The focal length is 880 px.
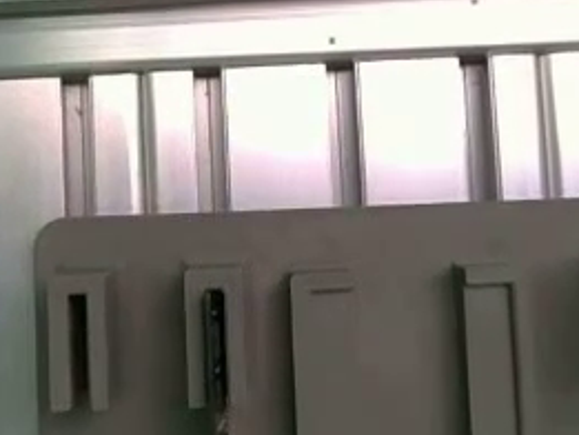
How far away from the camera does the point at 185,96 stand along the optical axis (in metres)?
0.254

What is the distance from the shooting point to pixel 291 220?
9.93 inches

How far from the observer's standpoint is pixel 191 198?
0.837 feet

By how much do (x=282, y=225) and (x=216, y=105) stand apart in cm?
4.0

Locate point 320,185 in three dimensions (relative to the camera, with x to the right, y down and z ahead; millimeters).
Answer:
(9, -10, 258)

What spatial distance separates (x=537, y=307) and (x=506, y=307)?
1.4cm

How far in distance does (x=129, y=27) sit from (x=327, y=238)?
8.4cm

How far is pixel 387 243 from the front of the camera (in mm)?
255

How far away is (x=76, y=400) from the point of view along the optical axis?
0.234 metres

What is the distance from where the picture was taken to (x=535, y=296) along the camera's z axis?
26.0 cm

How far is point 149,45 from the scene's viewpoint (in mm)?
251

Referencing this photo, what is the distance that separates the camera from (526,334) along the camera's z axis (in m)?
0.250

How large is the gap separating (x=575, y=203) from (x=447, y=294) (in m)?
0.045

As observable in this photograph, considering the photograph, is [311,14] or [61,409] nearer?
[61,409]

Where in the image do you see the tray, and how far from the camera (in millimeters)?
(424,251), 257 millimeters

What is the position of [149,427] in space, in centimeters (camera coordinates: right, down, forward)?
(-4.0, 5.9, 25.3)
